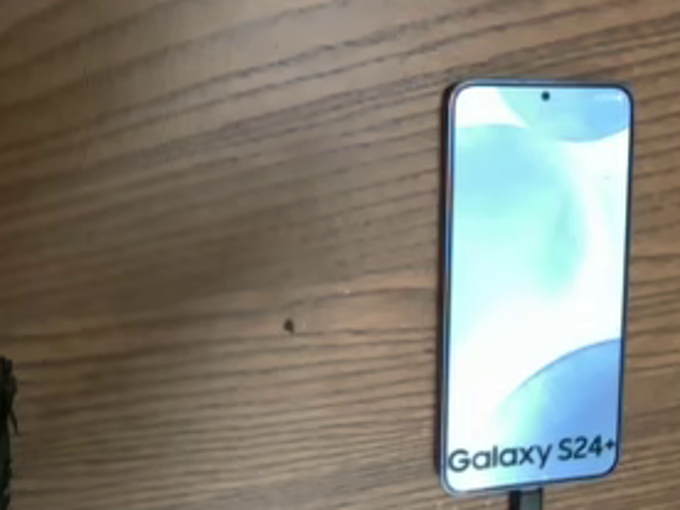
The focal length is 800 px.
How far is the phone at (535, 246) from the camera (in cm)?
31.1
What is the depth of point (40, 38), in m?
0.263
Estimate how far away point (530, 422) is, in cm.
31.0
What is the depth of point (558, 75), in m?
0.311
